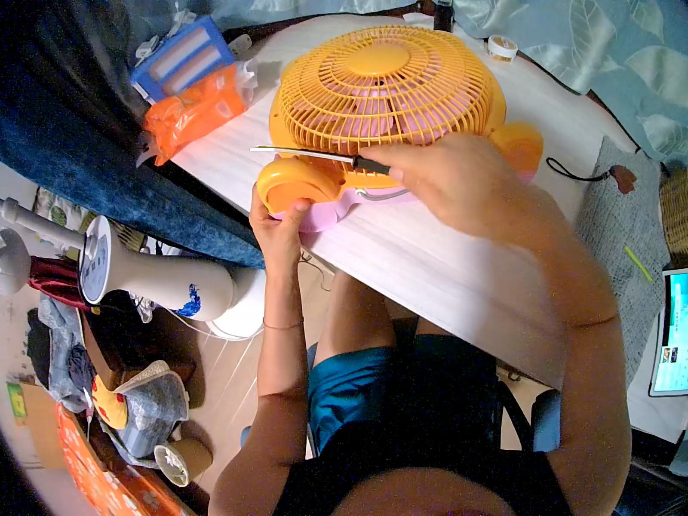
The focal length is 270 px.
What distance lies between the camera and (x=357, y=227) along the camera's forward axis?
0.342m

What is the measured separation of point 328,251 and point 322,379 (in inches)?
13.21

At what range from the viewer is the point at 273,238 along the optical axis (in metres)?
0.293

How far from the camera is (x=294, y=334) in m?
0.347

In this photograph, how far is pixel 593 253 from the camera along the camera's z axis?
0.252m

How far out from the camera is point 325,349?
568mm

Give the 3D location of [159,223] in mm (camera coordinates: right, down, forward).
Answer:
(-509, -91, 590)

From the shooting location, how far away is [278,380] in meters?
0.350

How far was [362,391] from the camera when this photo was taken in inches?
18.88

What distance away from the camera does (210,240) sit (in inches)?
30.64

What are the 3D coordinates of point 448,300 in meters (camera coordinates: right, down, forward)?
(0.124, 0.051, 0.294)

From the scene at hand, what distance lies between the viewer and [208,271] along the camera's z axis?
0.975m

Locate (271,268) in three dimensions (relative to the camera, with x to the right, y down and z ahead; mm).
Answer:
(-89, 13, 317)
